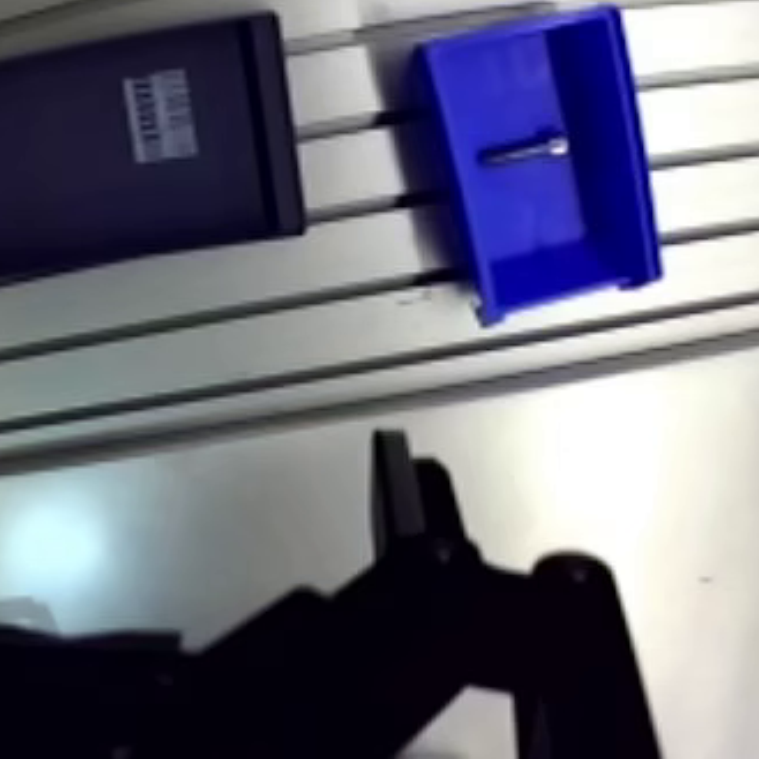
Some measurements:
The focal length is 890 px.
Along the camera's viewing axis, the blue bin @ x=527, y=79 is 48 centimetres out.
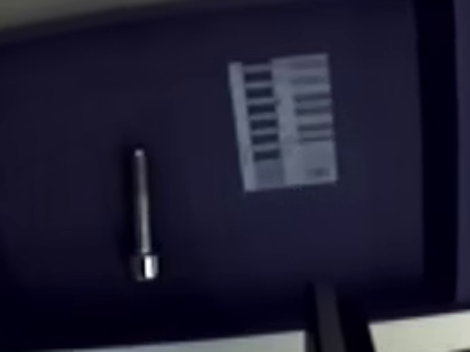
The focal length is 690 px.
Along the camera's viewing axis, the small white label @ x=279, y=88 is 25 centimetres out.
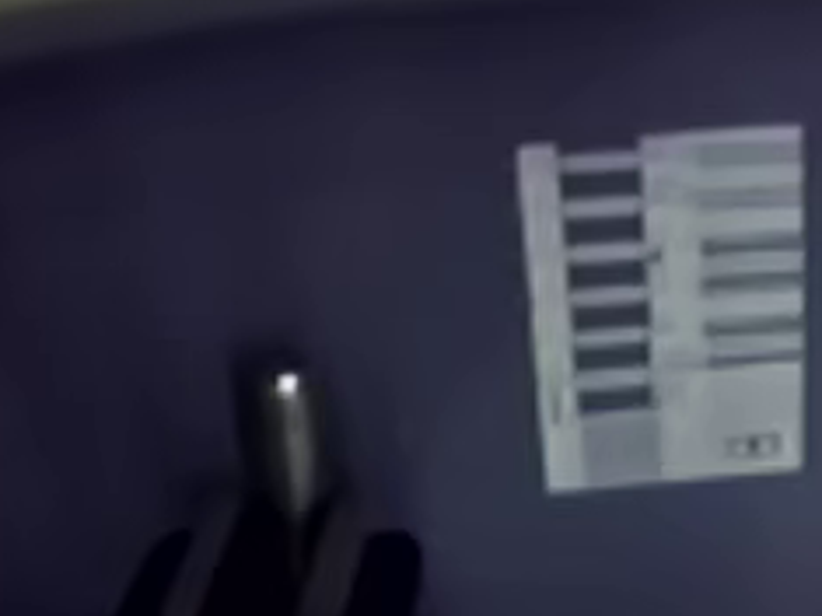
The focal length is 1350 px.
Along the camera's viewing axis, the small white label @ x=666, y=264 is 17 centimetres out.
